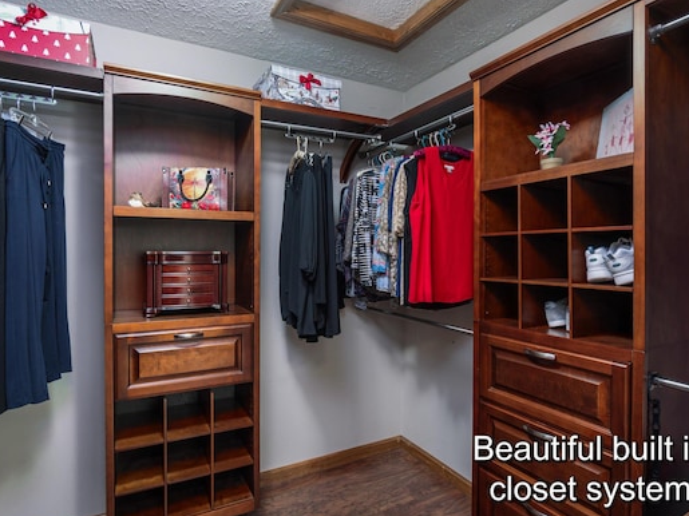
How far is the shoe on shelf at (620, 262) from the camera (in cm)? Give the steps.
Endpoints: (620, 238), (620, 286)
Actual size ≈ 14.2 cm
Apparent size = 286 - 238 = 48 px
Focal length ≈ 400 px
Depth = focal length × actual size / apparent size = 400 × 14.2 / 48 = 118.3 cm
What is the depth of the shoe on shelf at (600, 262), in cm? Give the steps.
Endpoints: (598, 246), (598, 283)
Actual size ≈ 11.4 cm
Apparent size = 283 - 246 = 37 px
Depth = focal length × actual size / apparent size = 400 × 11.4 / 37 = 123.2 cm
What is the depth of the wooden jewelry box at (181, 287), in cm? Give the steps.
Endpoints: (145, 283), (227, 284)
Actual size ≈ 36.8 cm
Apparent size = √((227 - 145)² + (284 - 283)²) = 82 px
Depth = focal length × actual size / apparent size = 400 × 36.8 / 82 = 179.5 cm
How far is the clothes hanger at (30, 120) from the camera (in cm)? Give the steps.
Endpoints: (9, 107), (52, 137)
Actual size ≈ 22.1 cm
Apparent size = √((52 - 9)² + (137 - 107)²) = 52 px
Depth = focal length × actual size / apparent size = 400 × 22.1 / 52 = 170.0 cm
